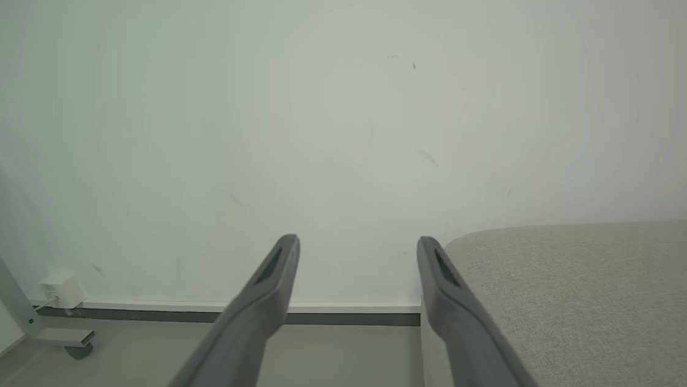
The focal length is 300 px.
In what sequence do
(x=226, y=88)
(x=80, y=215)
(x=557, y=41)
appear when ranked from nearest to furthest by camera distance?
(x=557, y=41) < (x=226, y=88) < (x=80, y=215)

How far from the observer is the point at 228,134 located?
0.648 m

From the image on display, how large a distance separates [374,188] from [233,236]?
14.22 inches

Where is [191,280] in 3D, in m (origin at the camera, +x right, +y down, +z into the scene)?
(-0.406, 0.231, 0.805)

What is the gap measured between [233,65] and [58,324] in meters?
0.955

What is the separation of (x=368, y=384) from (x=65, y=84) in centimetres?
90.6

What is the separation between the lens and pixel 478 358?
64 mm

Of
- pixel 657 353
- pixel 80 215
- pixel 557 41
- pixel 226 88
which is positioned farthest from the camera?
pixel 80 215

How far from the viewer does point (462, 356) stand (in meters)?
0.069

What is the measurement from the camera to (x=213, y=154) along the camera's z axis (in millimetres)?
670

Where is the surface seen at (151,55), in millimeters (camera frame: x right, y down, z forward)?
(-371, -264, 623)

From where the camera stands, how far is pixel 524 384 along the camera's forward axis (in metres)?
0.056

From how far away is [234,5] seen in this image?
0.567 m

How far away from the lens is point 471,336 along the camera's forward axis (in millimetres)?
70

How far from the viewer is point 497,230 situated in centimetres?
46.9

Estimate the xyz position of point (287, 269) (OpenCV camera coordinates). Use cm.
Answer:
(-1.7, 2.4, 9.3)

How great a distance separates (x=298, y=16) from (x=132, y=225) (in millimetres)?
631

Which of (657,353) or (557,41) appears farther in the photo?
(557,41)

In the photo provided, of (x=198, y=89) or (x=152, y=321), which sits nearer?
(x=198, y=89)

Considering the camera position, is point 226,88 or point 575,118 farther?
point 226,88

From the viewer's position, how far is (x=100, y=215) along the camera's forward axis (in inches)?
30.73

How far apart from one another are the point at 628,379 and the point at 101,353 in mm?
1084

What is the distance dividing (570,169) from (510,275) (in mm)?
333
